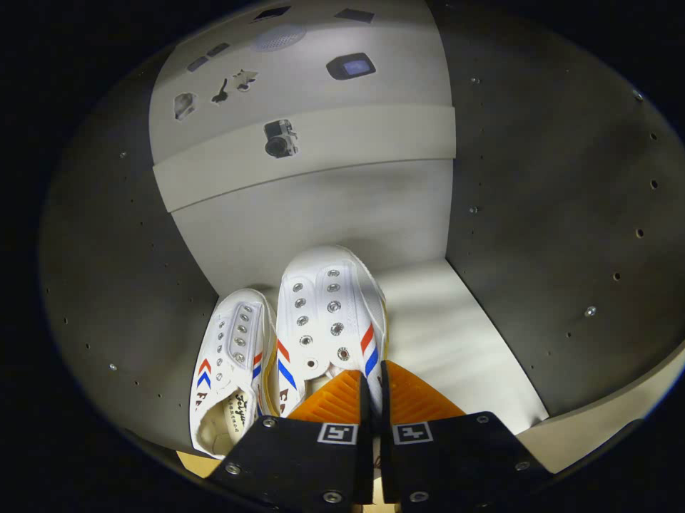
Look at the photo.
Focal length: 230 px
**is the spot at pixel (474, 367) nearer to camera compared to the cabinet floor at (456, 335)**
yes

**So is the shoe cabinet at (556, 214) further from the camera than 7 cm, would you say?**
yes

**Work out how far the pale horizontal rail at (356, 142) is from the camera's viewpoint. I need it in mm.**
roughly 194 mm

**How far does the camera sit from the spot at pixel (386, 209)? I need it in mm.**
roughly 240 mm

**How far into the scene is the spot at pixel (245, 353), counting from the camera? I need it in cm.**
roughly 17 cm

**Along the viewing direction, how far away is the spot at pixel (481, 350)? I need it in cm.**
roughly 17 cm

